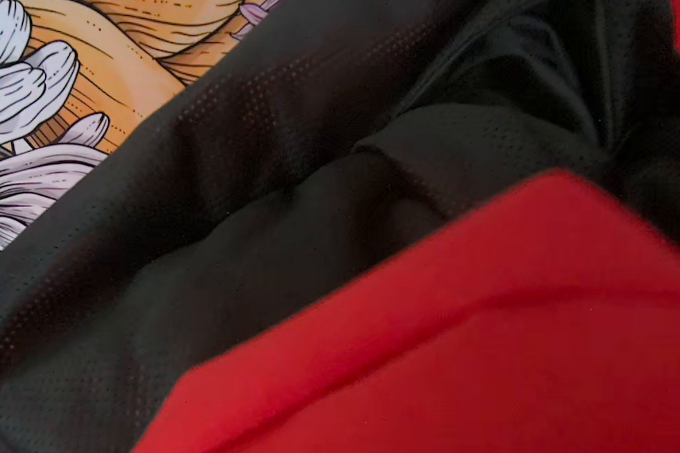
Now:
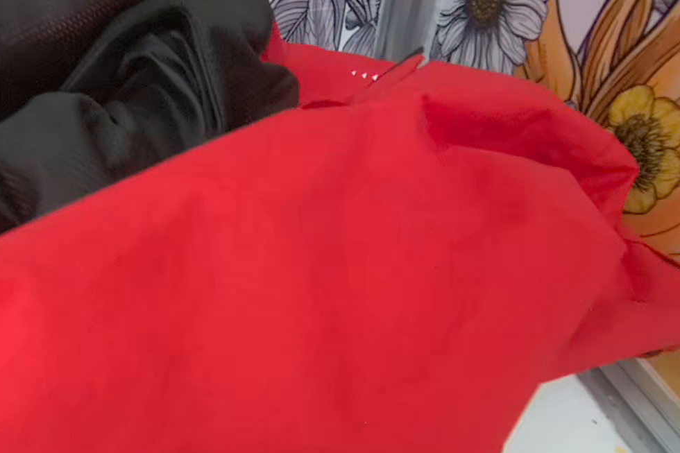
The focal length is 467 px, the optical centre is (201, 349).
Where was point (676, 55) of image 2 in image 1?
out of view
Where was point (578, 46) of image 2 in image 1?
out of view
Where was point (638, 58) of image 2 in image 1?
out of view
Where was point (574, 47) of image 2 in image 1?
out of view
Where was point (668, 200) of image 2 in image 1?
out of view
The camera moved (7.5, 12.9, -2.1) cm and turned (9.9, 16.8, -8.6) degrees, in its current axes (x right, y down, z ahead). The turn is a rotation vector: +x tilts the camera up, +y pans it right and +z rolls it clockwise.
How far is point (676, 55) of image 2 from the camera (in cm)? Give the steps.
Match in image 1: out of view, so can't triangulate
Depth ~ 24.3 cm
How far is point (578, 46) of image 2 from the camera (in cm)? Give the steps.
Match in image 1: out of view, so can't triangulate
Depth ~ 29.3 cm
